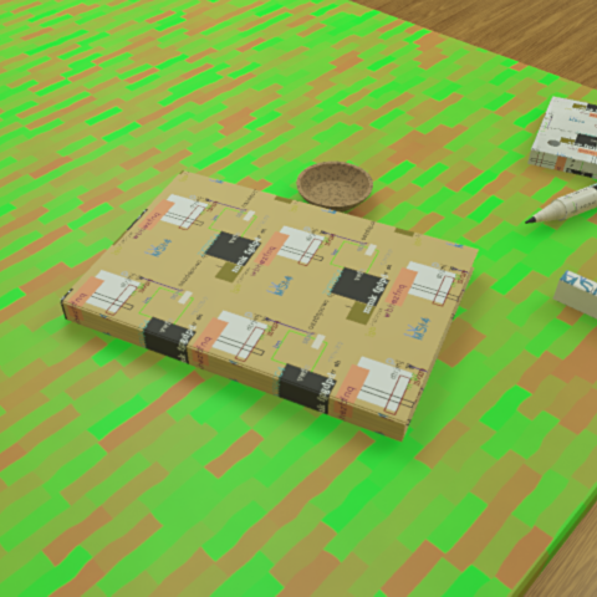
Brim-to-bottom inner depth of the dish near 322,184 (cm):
1.2 cm
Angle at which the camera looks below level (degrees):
44 degrees
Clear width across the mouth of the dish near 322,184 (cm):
5.4 cm
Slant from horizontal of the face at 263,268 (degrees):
0 degrees
